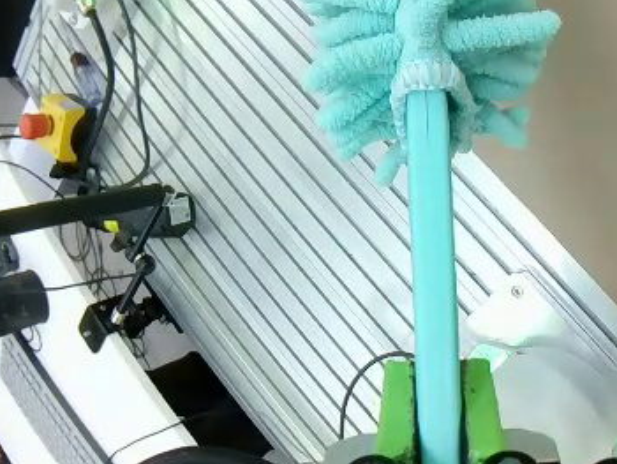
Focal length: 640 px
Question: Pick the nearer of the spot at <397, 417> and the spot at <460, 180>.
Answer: spot at <397, 417>

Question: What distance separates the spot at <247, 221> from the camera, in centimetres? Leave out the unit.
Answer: 73.4

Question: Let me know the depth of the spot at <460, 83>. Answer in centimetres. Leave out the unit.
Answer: 13.2

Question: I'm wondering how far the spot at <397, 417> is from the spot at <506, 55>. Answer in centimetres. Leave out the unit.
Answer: 8.7

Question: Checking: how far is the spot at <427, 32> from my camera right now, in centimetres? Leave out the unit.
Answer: 13.1

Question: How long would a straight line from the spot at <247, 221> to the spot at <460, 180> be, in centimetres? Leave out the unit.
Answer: 27.0

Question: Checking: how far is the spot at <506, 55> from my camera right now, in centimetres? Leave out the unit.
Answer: 14.3

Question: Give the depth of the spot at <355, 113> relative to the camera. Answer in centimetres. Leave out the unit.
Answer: 14.8

